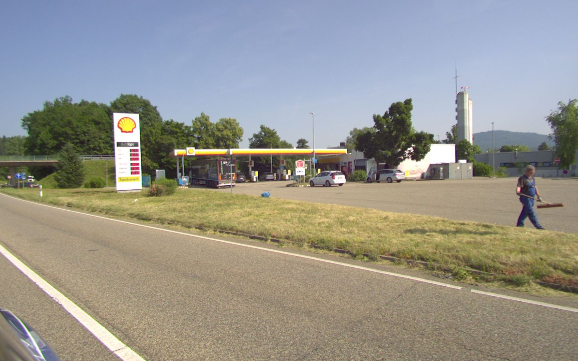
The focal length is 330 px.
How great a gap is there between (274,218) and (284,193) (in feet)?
50.6

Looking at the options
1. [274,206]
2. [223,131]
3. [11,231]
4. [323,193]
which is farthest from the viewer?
[223,131]

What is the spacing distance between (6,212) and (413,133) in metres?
36.9

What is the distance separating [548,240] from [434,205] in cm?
803

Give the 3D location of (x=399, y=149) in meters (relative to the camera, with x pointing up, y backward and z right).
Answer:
(3.95, -42.17, 14.36)

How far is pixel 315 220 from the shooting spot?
8.85 m

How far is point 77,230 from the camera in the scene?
9.40m

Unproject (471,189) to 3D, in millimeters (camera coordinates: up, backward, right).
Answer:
(-569, -20380, 11420)

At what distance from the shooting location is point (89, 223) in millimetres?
10819

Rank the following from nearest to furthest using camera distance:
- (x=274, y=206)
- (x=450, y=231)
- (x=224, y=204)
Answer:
(x=450, y=231) < (x=274, y=206) < (x=224, y=204)

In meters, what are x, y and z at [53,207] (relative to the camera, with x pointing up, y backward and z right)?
(-1.39, -17.47, -12.61)

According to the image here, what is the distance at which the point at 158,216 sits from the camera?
11534 mm

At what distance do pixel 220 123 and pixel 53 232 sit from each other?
2812 inches

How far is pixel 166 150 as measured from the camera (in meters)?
71.3

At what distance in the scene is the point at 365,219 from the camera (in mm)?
8439

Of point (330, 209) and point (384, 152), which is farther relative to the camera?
point (384, 152)

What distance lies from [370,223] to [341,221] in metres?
0.93

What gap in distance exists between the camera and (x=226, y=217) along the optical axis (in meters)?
9.89

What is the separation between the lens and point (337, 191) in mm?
23938

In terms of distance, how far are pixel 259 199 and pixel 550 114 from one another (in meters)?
78.1

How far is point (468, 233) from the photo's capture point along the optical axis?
6.55 m

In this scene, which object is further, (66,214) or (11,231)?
(66,214)

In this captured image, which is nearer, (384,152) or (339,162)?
(384,152)
